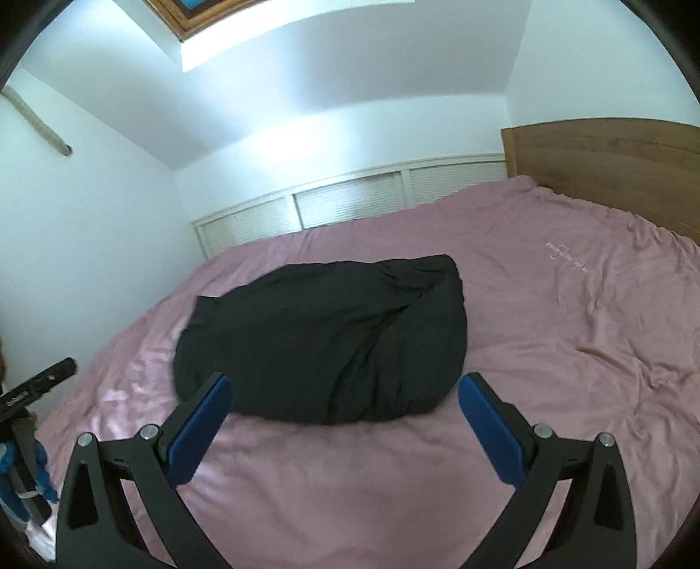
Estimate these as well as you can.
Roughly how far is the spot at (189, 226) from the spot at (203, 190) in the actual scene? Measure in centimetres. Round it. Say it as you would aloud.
Twenty-eight centimetres
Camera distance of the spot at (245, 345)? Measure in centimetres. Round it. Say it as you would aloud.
Thirty-nine centimetres
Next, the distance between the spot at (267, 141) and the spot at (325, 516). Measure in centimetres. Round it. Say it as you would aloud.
One hundred sixty-five centimetres
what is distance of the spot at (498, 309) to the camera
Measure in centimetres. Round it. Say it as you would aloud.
Fifty centimetres
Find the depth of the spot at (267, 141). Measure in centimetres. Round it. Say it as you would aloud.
One hundred thirty-four centimetres
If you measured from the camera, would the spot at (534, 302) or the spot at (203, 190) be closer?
The spot at (534, 302)
